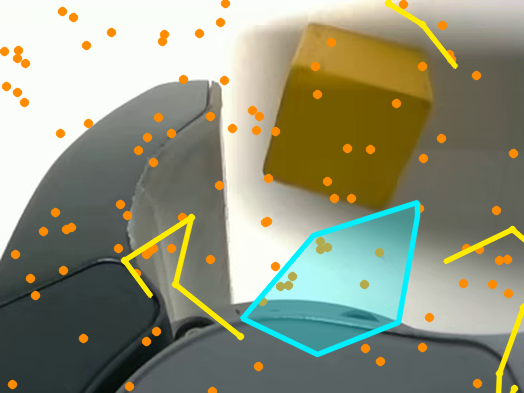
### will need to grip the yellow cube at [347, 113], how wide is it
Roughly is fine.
4cm.

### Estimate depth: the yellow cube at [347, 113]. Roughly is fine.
16cm.

